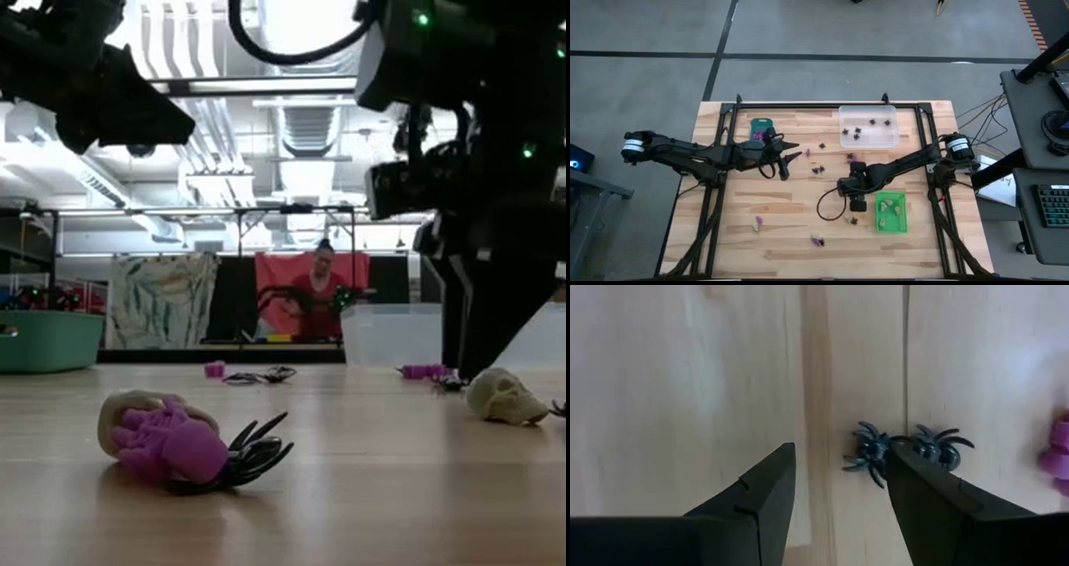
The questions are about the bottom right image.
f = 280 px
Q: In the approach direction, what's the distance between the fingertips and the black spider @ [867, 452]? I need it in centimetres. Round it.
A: 1
